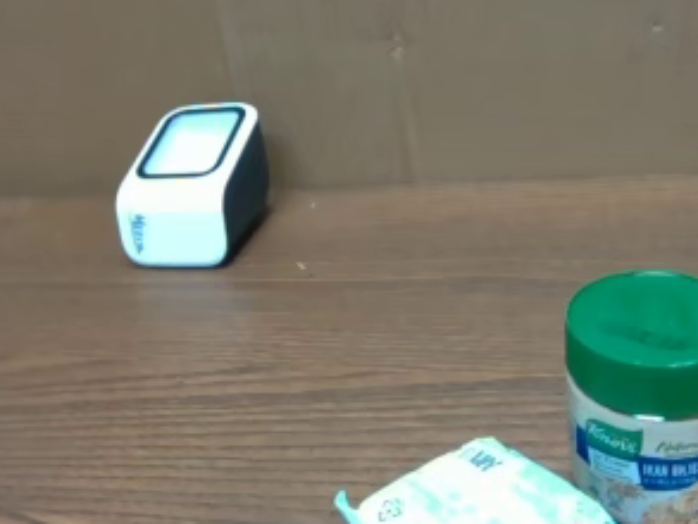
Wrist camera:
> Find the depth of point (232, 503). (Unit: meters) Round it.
0.36 meters
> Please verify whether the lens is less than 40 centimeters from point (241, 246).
no
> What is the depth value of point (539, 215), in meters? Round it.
0.56 meters
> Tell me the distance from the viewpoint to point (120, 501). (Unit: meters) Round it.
0.38 meters
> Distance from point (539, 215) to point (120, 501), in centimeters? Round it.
34 centimeters
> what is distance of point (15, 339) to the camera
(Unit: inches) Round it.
21 inches
